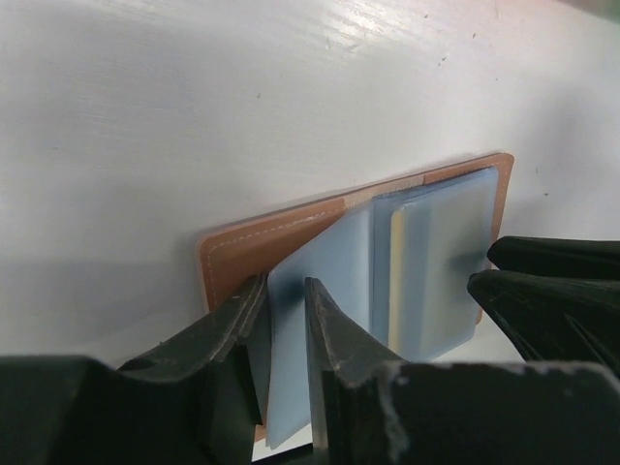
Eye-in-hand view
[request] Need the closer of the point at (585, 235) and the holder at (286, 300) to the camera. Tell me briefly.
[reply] Looks like the holder at (286, 300).
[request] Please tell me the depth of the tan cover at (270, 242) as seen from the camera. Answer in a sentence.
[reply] I'd say 150 millimeters.
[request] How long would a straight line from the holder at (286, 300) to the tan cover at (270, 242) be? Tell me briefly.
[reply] Looks like 21 millimeters.
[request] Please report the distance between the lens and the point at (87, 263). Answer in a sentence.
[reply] It's about 122 millimeters away.
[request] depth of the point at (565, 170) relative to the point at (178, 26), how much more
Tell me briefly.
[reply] by 134 millimeters
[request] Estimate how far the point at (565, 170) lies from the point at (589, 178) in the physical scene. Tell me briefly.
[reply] Around 33 millimeters, point to point.
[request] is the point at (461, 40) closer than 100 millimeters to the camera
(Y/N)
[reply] N
